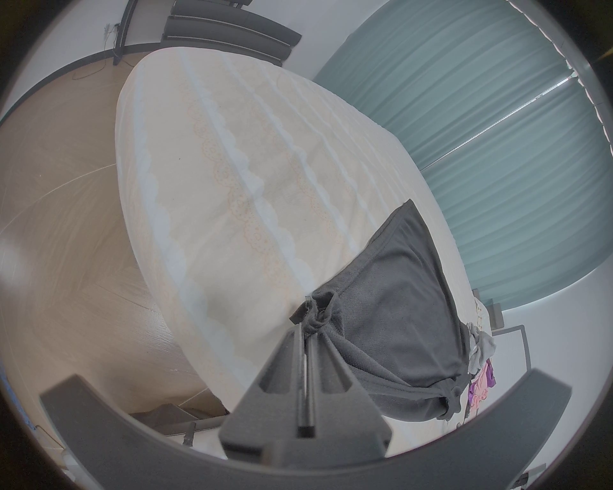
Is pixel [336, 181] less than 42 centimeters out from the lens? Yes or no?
yes
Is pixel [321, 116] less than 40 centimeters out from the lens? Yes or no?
yes
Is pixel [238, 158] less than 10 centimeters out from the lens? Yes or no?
no
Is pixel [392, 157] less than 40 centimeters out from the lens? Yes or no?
no
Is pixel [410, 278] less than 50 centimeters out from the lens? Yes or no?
yes
